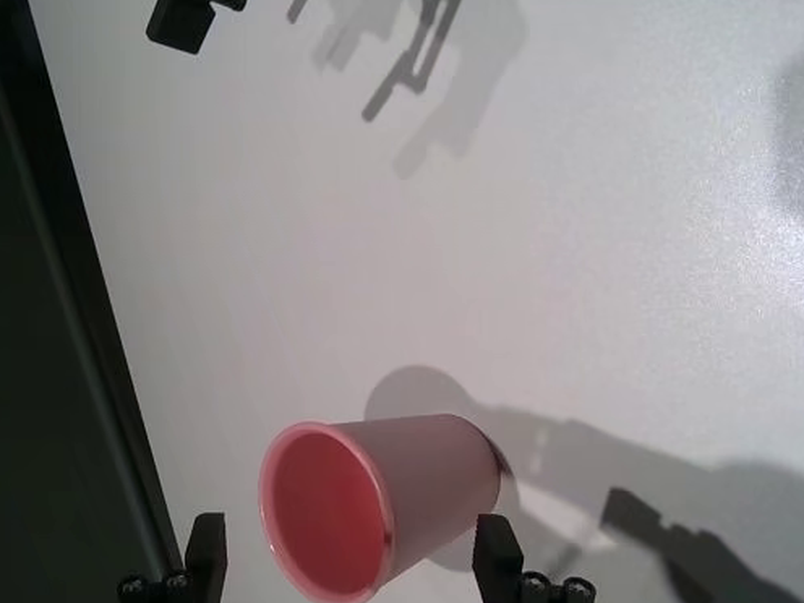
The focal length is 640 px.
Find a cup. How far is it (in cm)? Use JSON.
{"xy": [393, 506], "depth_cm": 20.6}
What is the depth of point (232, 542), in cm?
41.2
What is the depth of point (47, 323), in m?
1.03
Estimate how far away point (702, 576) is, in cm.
21.3
